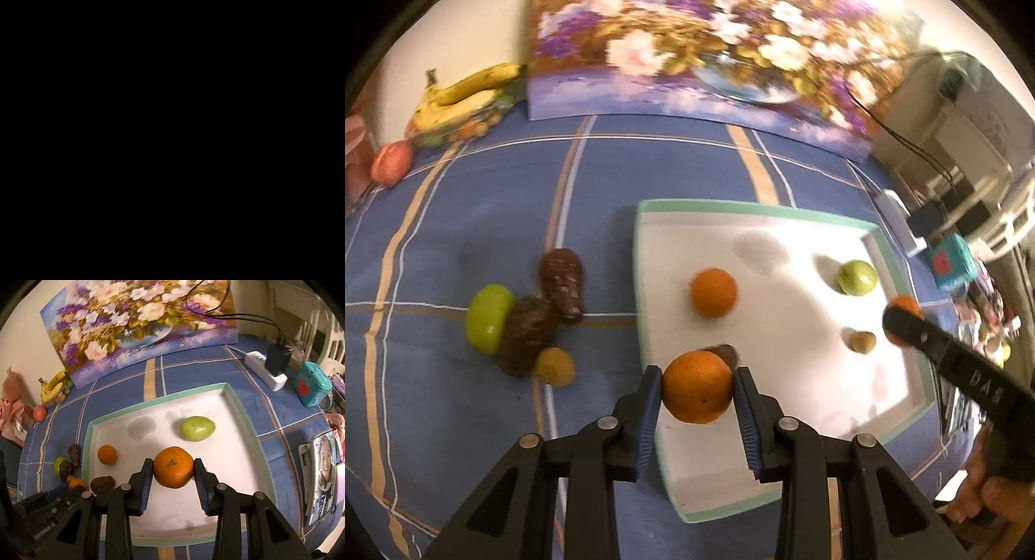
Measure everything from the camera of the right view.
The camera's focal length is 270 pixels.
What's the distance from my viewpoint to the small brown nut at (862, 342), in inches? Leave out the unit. 8.2
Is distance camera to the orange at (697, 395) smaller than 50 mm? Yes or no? No
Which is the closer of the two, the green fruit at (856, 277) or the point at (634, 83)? green fruit at (856, 277)
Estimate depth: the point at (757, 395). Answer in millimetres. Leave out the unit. 96
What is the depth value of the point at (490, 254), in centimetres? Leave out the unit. 18.0
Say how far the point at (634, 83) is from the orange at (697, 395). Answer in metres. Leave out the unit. 0.376
